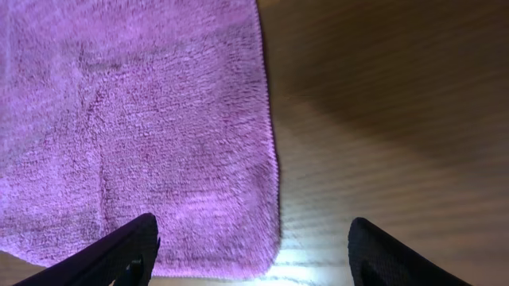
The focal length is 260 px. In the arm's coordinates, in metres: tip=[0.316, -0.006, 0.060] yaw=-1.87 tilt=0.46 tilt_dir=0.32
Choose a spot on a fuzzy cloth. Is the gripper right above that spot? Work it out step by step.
Fuzzy cloth: at (137, 129)
Going straight down, the gripper lands at: (283, 192)
Gap right in the image ≈ -0.105 m
Gap up in the image ≈ 0.038 m
Image right, in the arm's axes = (cos(yaw), sin(yaw)) = (cos(-1.87), sin(-1.87)) = (-0.295, -0.956)
Image up, in the arm's axes = (-sin(yaw), cos(yaw)) = (0.956, -0.295)
Move = gap right × image right + gap up × image up = -0.105 × (-0.295, -0.956) + 0.038 × (0.956, -0.295) = (0.067, 0.089) m
New position = tip + move = (0.316, -0.006) + (0.067, 0.089) = (0.383, 0.083) m
Length of the move = √(0.067² + 0.089²) = 0.111 m
Lined up (within 0.02 m)? 0.111 ≥ 0.02, so no
